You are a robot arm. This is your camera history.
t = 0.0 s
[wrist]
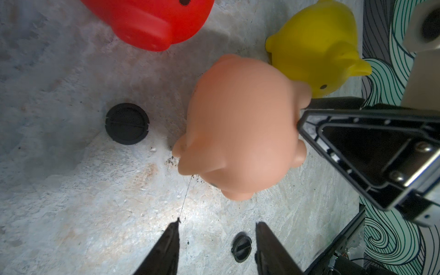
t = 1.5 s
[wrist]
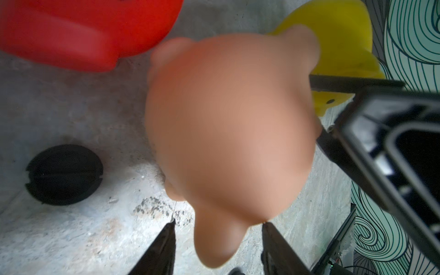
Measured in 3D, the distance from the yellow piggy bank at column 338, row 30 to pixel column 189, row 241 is 24.6 centimeters.
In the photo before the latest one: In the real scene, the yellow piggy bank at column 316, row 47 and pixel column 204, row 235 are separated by 26.4 centimeters, point to point.
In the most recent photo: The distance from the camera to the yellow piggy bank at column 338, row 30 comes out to 14.9 centimeters.
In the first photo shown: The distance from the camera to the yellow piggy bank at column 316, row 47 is 19.1 centimeters.
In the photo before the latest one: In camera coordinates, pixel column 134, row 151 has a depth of 15.1 centimeters.
